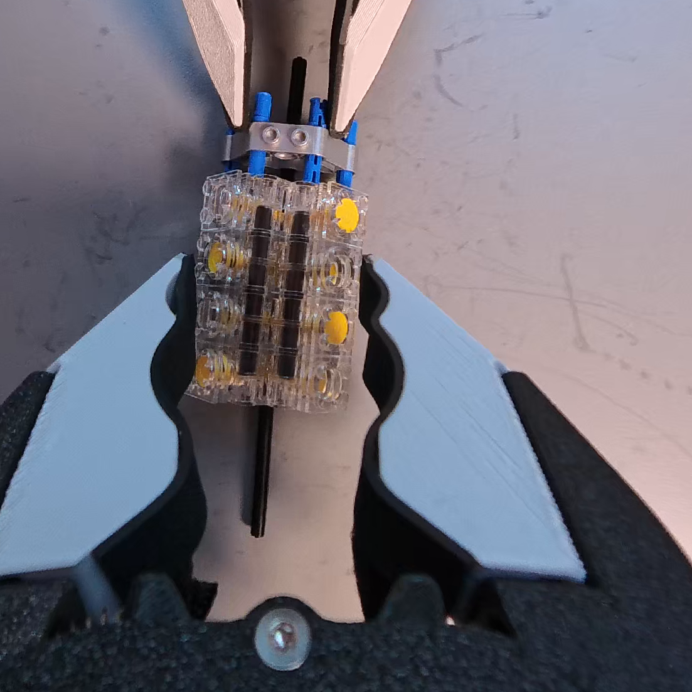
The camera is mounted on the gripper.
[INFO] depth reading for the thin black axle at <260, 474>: 160 mm.
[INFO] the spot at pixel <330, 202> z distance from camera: 143 mm.
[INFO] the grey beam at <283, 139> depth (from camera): 137 mm.
